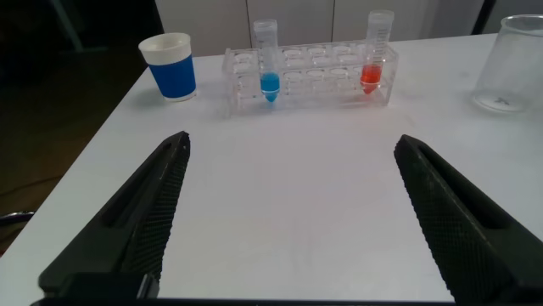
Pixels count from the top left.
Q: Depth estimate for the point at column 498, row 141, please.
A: Around 0.331 m.
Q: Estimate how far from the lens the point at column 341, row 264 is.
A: Around 0.231 m.
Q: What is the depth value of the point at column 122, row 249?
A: Around 0.067 m.
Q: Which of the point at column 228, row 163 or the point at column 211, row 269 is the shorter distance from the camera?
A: The point at column 211, row 269.
